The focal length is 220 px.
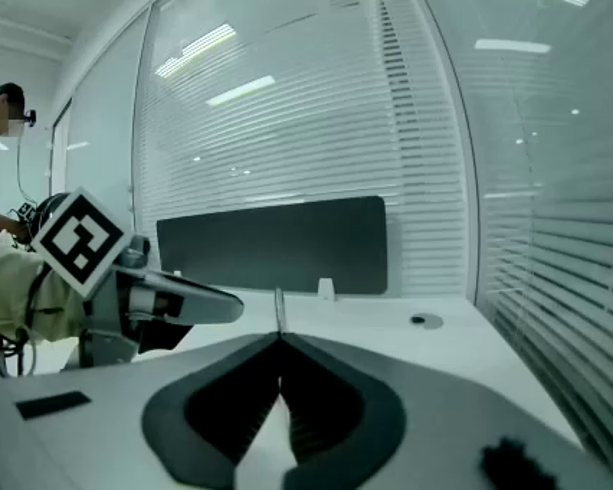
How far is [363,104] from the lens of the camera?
51.2 cm

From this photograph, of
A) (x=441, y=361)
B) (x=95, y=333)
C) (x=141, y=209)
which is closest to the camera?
(x=95, y=333)

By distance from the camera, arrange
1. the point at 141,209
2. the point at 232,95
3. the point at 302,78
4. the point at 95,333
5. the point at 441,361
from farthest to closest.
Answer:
the point at 141,209 > the point at 232,95 > the point at 302,78 > the point at 441,361 > the point at 95,333

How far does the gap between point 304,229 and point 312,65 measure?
19.06 inches

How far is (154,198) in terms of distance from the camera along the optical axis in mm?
735

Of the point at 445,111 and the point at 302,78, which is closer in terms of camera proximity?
the point at 445,111

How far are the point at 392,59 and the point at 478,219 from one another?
48.6 centimetres

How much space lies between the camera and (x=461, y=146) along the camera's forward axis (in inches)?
18.24

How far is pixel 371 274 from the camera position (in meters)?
0.529

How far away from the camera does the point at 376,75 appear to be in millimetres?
488

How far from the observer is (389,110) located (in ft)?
1.647

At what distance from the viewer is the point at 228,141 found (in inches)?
24.33

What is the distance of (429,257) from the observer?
0.531 m

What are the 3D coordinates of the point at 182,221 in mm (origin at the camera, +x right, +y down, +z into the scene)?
(-423, -75, 664)

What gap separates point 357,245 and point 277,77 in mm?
550

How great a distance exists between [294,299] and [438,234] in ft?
1.347

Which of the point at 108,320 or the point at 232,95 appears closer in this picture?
the point at 108,320

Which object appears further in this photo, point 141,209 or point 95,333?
point 141,209

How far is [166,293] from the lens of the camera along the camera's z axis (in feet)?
0.526

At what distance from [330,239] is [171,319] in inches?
16.59

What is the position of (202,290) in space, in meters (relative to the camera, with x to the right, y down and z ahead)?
(-0.094, 0.043, 0.185)

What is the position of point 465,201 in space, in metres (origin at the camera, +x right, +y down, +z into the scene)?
(0.402, -0.101, 0.483)

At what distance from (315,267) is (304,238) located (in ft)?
0.262
